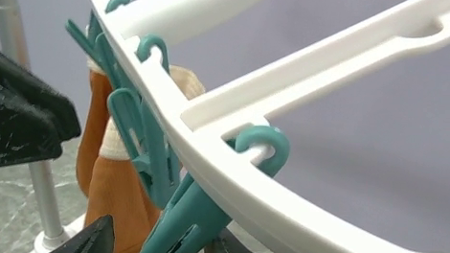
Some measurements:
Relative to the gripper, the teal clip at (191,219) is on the right.
